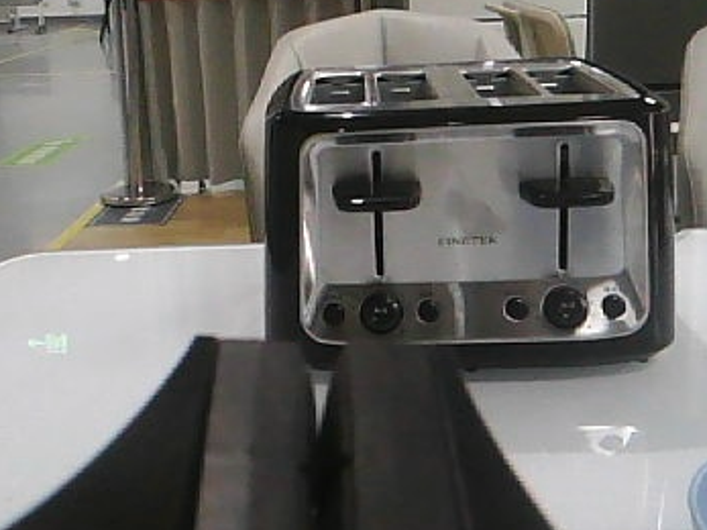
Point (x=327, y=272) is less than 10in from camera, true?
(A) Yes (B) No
B
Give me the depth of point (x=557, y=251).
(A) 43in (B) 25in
B
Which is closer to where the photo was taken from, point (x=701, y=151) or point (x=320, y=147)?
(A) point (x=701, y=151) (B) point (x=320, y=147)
B
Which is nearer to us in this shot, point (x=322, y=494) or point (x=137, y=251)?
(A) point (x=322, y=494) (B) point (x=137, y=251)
A
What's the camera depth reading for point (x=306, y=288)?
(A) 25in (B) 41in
A
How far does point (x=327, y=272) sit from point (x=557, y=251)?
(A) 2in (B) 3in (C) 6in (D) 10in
C
